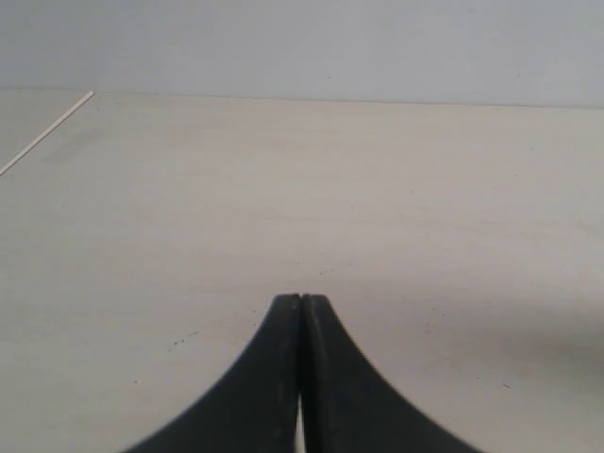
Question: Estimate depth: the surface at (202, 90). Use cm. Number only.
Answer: 67.1

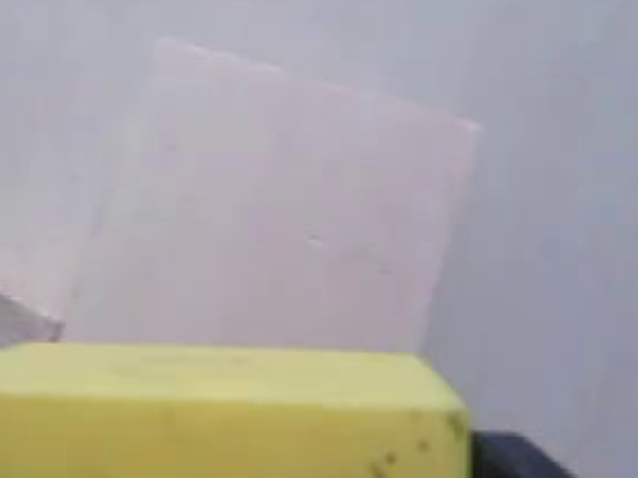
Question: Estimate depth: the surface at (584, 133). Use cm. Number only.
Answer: 35.0

